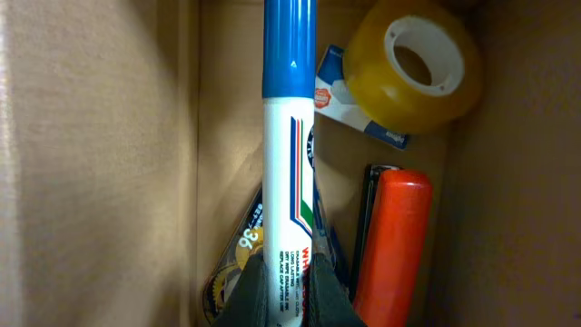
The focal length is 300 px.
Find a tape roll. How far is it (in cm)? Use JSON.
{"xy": [412, 63], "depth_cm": 13.9}
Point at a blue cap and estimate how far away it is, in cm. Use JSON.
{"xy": [289, 14], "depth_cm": 7.6}
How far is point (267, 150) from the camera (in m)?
0.081
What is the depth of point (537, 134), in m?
0.091
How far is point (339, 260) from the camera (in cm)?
15.7
